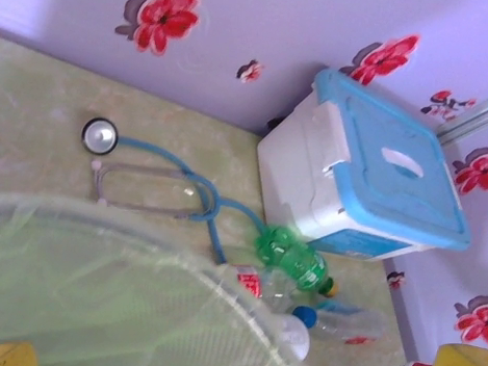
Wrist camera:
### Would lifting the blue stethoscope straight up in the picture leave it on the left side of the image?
yes

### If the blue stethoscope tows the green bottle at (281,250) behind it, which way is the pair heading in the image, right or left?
left

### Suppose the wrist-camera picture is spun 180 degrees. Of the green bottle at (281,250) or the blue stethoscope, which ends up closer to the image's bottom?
the blue stethoscope

